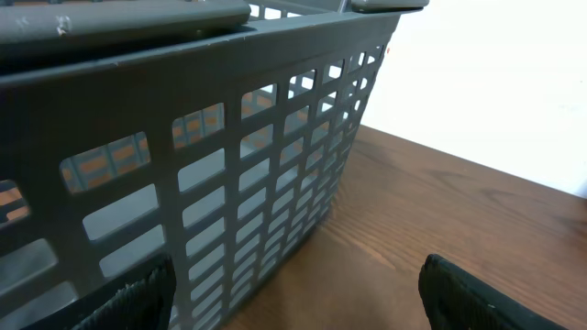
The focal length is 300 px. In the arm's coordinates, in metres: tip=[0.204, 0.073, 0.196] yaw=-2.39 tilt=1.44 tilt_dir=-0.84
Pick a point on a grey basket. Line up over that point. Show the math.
Grey basket: pixel (216, 200)
Spot straight below the gripper: below the image
Error right in the image ~ -0.039 m
Error up in the image ~ 0.064 m
Image right, in the arm's axes = (cos(yaw), sin(yaw)) = (cos(-2.39), sin(-2.39)) = (-0.731, -0.683)
Image up, in the arm's axes = (-sin(yaw), cos(yaw)) = (0.683, -0.731)
Move = error right * image right + error up * image up = -0.039 * (-0.731, -0.683) + 0.064 * (0.683, -0.731) = (0.072, -0.020) m
Target = tip + move = (0.204, 0.073) + (0.072, -0.020) = (0.276, 0.053) m
Length of the move = sqrt(0.072**2 + (-0.020)**2) = 0.075 m
Lined up before moving (within 0.02 m)? 0.075 >= 0.02, so no
